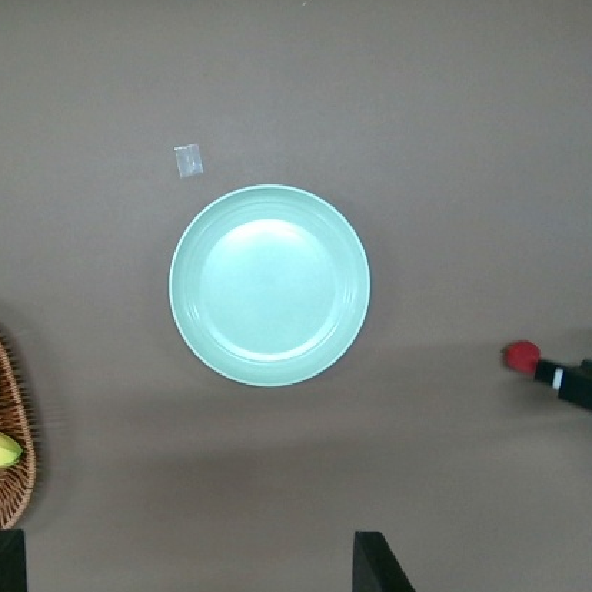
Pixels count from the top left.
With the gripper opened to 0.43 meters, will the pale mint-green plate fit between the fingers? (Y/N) Y.
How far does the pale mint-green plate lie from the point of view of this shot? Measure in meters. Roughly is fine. 0.56 meters.
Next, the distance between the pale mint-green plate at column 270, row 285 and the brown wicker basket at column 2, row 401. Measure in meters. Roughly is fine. 0.31 meters.
